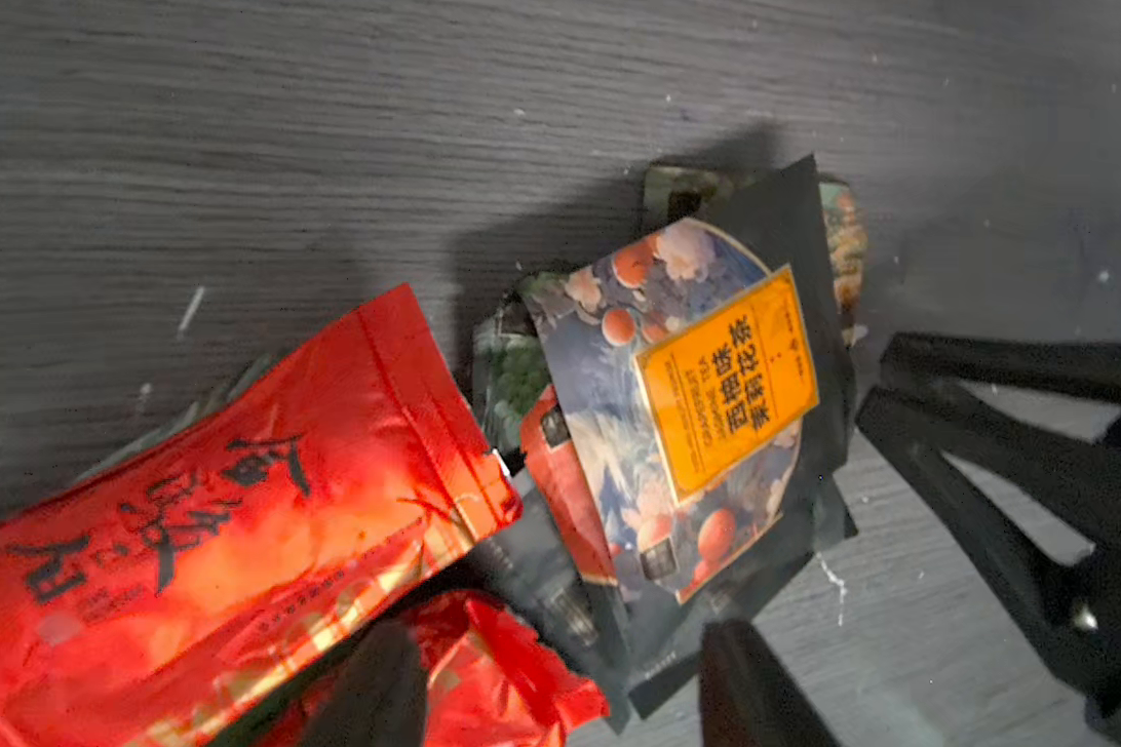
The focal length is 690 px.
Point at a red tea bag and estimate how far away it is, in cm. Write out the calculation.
Pixel: (48, 663)
Opposite edges: (108, 469), (272, 689)
Size in the image = sqrt((272 - 108)^2 + (689 - 469)^2) = 274 px
True size: about 4.8 cm
Depth = focal length * true size / size in the image = 690 * 4.8 / 274 = 12.1 cm
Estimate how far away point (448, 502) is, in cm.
13.8
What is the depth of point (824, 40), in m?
0.195
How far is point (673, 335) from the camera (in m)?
0.153
